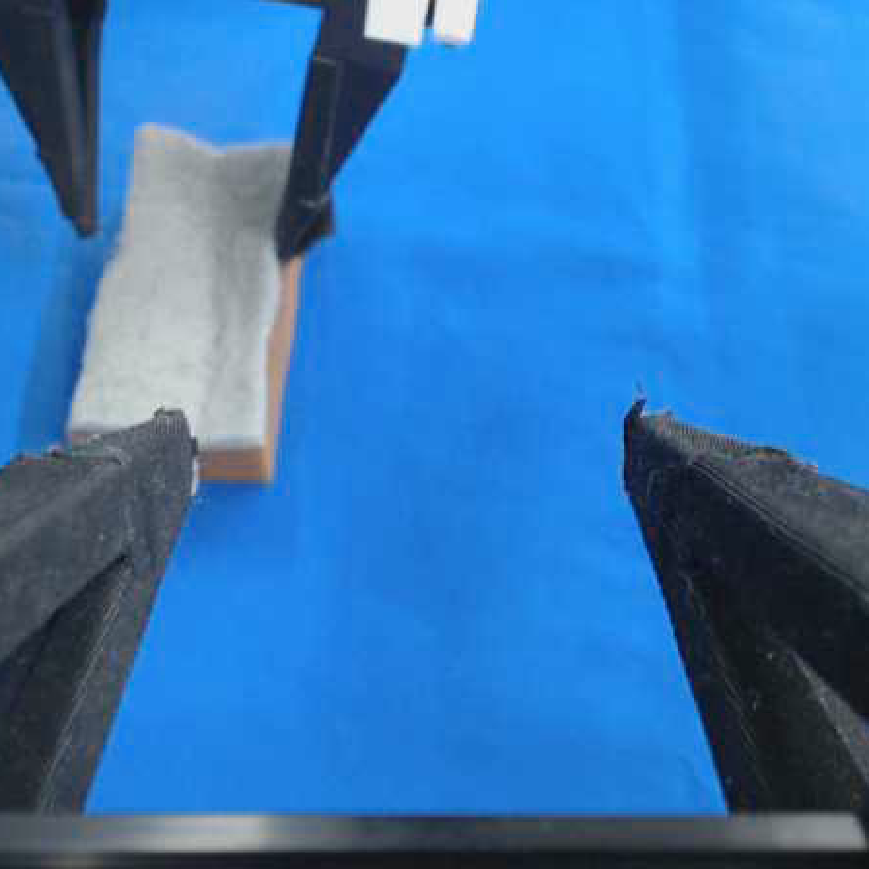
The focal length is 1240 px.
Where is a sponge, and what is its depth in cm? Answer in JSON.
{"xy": [195, 304], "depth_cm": 34.4}
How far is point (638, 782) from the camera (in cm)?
31.0
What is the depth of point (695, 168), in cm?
41.1
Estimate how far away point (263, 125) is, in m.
0.414
